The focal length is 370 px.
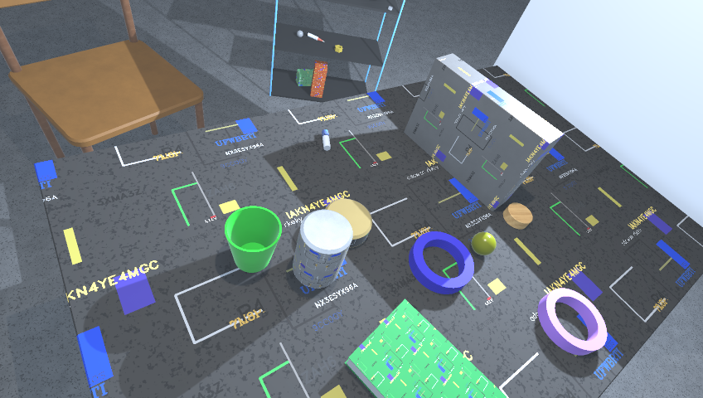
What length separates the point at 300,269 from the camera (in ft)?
1.791

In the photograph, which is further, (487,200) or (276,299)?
(487,200)

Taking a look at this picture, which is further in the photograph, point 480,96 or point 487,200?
point 487,200

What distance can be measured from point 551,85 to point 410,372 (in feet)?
3.129

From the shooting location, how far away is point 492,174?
733 mm

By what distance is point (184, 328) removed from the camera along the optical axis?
495mm

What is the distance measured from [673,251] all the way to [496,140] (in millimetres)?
505

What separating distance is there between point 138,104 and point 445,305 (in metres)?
1.138

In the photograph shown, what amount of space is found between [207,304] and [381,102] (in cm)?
62.5

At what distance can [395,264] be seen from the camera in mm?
634

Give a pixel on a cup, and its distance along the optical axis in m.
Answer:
(253, 236), 0.585 m

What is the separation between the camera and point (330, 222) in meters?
0.521

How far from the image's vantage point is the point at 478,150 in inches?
28.90

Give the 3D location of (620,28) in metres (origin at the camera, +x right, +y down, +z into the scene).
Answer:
(0.657, -0.416, 0.908)

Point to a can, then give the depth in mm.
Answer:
[321,248], 491 mm

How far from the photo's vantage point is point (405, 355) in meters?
0.513

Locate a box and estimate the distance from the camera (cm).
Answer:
(478, 131), 71.7 cm

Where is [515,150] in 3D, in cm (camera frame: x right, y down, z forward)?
(29.7, -8.8, 67.6)

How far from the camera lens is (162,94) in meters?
1.256

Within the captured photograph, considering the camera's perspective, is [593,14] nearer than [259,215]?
No
